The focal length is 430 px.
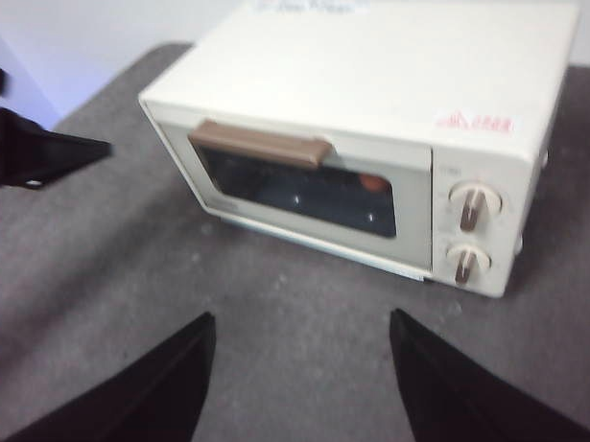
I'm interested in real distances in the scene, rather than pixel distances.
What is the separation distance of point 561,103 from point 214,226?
0.499 meters

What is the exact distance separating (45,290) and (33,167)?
0.261 metres

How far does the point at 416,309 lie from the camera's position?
0.438 m

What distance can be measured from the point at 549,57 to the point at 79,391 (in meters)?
0.538

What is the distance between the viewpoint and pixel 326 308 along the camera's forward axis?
46.1cm

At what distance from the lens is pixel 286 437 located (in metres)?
0.387

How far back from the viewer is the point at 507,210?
31.0 centimetres

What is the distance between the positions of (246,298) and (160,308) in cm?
10.4

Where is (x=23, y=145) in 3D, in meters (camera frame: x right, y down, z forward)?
(-0.223, -0.062, 0.361)

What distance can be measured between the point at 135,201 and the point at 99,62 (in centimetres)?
69.8

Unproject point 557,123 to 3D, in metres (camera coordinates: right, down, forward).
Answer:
(0.343, -0.128, 0.563)

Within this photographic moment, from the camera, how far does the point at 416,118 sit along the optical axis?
0.315m

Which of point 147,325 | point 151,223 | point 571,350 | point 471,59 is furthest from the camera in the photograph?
point 151,223

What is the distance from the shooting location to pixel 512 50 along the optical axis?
344 millimetres

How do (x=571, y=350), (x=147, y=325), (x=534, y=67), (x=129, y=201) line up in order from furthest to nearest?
(x=129, y=201) > (x=147, y=325) > (x=571, y=350) > (x=534, y=67)

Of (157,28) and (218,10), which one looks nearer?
(218,10)

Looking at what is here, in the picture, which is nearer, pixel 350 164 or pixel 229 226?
pixel 350 164

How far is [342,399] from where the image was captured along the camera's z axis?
0.397 m

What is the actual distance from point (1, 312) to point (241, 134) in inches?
16.66

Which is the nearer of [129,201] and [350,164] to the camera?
[350,164]

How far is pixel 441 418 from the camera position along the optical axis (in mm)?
87

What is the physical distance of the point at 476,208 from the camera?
0.303m

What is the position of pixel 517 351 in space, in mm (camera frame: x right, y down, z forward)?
(201, 118, 390)
